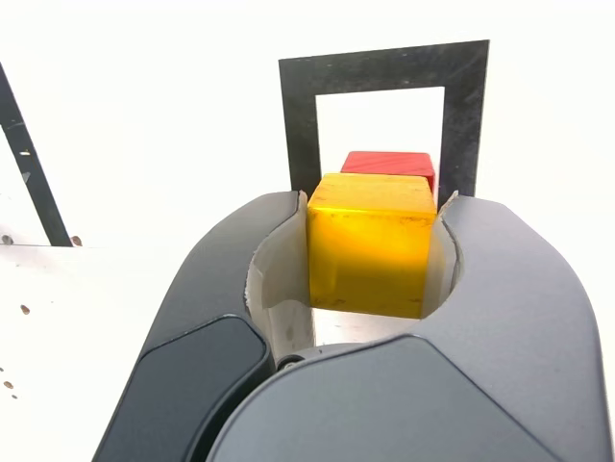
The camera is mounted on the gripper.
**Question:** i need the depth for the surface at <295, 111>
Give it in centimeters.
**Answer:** Close to 19.4 centimeters.

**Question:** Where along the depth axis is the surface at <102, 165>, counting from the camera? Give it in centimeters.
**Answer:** Estimated at 23.4 centimeters.

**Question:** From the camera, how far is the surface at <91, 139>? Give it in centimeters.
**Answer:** The depth is 22.8 centimeters.

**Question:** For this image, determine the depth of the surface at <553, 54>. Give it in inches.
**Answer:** The depth is 6.3 inches.

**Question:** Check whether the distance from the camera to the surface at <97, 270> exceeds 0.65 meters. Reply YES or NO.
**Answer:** NO

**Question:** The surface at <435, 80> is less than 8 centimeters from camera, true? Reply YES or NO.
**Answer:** NO

